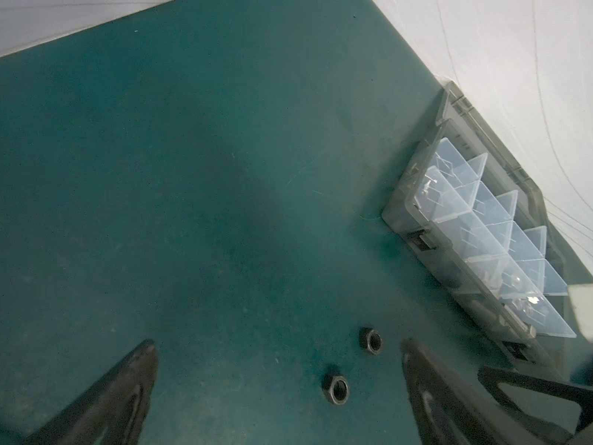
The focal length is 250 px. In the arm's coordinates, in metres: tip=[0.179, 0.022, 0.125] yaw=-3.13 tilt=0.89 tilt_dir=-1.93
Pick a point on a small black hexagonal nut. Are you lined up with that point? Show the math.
Small black hexagonal nut: at (370, 337)
Going straight down, the gripper lands at: (213, 335)
Offset right in the image ~ 0.160 m
Offset up in the image ~ -0.008 m
Image right, in the arm's axes = (cos(yaw), sin(yaw)) = (cos(-3.13), sin(-3.13)) = (-1.000, -0.012)
Image up, in the arm's axes = (-sin(yaw), cos(yaw)) = (0.012, -1.000)
Move = offset right * image right + offset up * image up = 0.160 * (-1.000, -0.012) + (-0.008) * (0.012, -1.000) = (-0.160, 0.006) m
Goal = tip + move = (0.179, 0.022) + (-0.160, 0.006) = (0.019, 0.028) m
Distance to move = sqrt((-0.160)**2 + 0.006**2) = 0.160 m
Lined up (within 0.02 m)? 0.160 >= 0.02, so no
